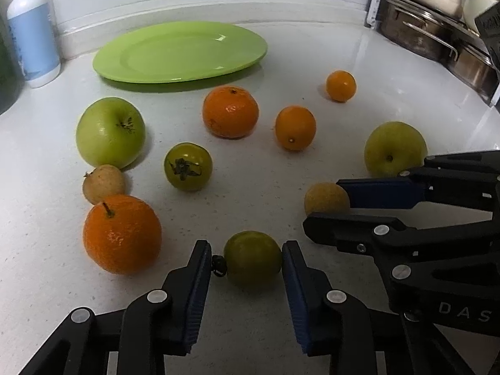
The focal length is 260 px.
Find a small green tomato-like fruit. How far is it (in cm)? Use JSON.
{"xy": [252, 259], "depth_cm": 10.8}
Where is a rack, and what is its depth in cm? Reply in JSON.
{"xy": [428, 7], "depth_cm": 40.7}
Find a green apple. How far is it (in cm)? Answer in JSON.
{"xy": [110, 131], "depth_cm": 14.1}
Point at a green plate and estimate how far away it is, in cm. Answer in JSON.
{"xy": [181, 52], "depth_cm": 30.4}
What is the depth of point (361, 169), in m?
0.189
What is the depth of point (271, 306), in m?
0.119
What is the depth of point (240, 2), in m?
0.400
